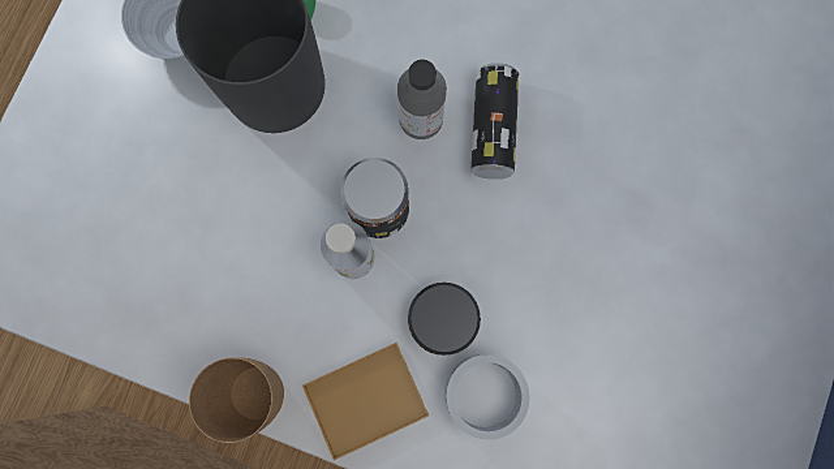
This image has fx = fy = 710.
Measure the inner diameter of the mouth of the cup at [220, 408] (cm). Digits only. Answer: 8
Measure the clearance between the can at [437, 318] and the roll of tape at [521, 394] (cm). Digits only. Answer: 1
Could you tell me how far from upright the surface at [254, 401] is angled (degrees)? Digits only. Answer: 90
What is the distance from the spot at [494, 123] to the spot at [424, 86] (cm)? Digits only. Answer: 13
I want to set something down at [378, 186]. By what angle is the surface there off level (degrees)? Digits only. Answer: 0
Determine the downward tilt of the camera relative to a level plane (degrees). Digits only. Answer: 80
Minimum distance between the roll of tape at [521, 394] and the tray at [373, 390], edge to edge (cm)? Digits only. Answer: 2
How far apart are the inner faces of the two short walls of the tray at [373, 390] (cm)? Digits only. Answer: 12
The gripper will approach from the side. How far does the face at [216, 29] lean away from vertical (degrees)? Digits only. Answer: 1
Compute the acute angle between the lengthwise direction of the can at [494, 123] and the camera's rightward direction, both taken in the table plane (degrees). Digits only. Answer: 86
